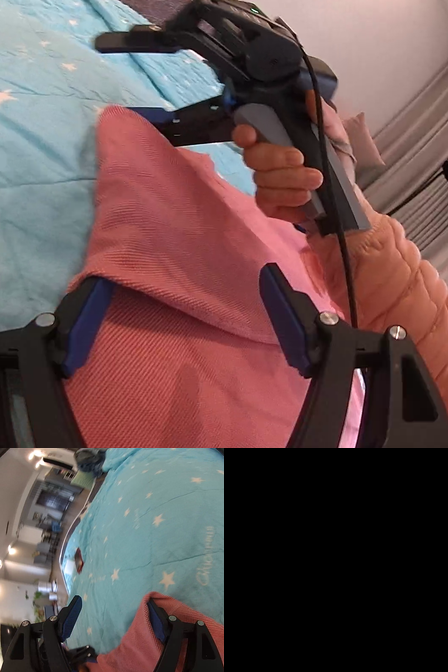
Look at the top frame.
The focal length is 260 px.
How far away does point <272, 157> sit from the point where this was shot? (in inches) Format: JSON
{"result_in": 7.0}
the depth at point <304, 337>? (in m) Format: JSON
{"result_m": 0.079}
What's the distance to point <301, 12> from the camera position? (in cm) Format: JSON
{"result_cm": 97.4}
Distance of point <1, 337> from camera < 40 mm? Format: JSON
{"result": false}
